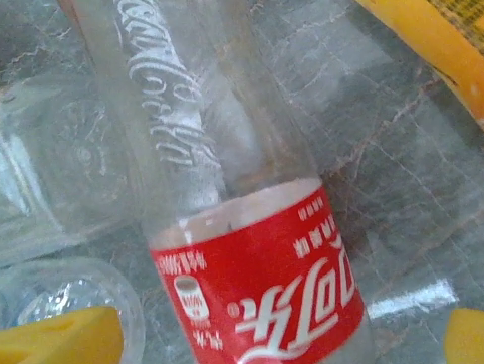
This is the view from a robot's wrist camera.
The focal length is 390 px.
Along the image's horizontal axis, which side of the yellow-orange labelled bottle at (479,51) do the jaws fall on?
left
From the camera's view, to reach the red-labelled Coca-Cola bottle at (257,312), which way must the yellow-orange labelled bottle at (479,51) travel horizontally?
left
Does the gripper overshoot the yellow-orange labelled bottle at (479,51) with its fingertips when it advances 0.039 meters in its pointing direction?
yes
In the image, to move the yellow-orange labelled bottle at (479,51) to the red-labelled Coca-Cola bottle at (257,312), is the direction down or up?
down
